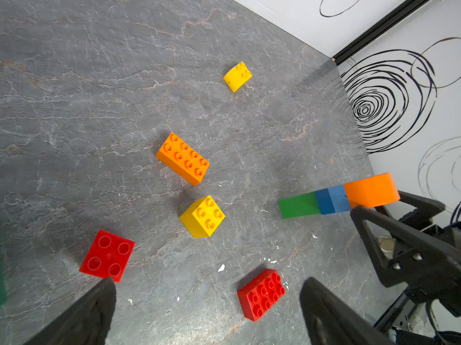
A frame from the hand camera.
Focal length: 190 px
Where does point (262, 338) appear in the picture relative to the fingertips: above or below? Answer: Point (262, 338) appears below the fingertips in the picture.
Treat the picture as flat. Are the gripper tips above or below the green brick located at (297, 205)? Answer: In the picture, the gripper tips are below the green brick located at (297, 205).
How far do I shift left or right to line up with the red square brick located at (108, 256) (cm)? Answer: Close to 8.2cm left.
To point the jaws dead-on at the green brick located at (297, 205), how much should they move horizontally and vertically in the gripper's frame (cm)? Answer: To center the green brick located at (297, 205) on the tool axis, the gripper moves 13.8cm right and 8.9cm down.
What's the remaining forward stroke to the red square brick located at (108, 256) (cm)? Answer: About 4.9cm.
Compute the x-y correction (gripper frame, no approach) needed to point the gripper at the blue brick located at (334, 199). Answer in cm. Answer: Aligning the claw with the blue brick located at (334, 199) in the gripper's own frame takes 15.9cm right and 4.9cm down.
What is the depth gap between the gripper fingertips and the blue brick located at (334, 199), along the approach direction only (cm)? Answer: It's 14.4cm.
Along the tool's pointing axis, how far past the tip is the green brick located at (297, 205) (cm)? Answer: Estimated 18.7cm.
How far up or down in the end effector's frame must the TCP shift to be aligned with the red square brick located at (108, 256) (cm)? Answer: The up/down offset of the red square brick located at (108, 256) from the tool axis, in the end effector's frame, is 3.8cm down.
